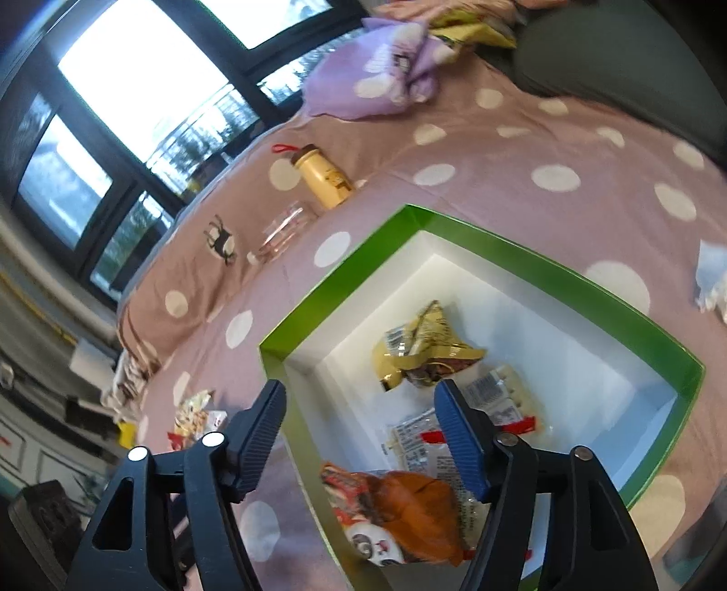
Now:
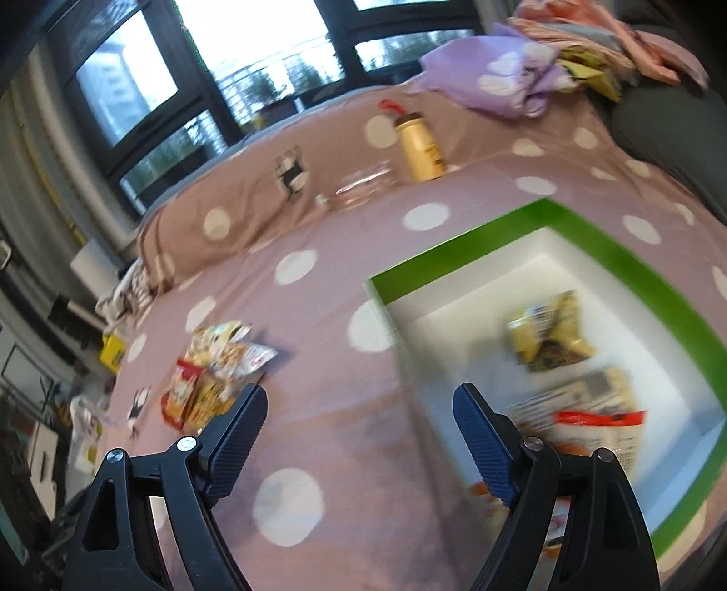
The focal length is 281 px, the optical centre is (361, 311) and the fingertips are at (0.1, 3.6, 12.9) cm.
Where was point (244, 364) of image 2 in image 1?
[209, 428]
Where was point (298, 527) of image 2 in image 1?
[266, 545]
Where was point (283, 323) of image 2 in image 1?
[237, 383]
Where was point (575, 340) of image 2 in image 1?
[454, 348]
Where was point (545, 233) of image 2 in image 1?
[426, 235]
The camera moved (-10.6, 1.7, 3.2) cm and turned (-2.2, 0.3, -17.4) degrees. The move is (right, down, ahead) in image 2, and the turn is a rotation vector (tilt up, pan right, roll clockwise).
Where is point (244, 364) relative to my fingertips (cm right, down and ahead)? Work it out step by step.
Match in image 1: (209, 428)
Lens distortion: too large to triangulate
Depth ≈ 26.0 cm
Right of the camera ≈ -11.7 cm
Down from the camera ≈ 5.4 cm
From the fingertips = (right, down, depth) - fingertips = (-11.7, 5.4, 26.0) - (0.1, 3.6, 12.9) = (-11.8, 1.8, 13.1) cm
Between the fingers? no
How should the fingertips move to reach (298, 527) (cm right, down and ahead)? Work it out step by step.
Match in image 1: (266, 545)
Lens distortion: too large to triangulate
Depth ≈ 16.5 cm
Right of the camera ≈ -4.8 cm
Down from the camera ≈ 16.7 cm
From the fingertips = (right, down, depth) - fingertips = (-4.8, 16.7, 16.5) - (0.1, 3.6, 12.9) = (-4.9, 13.1, 3.6) cm
Between the fingers? no
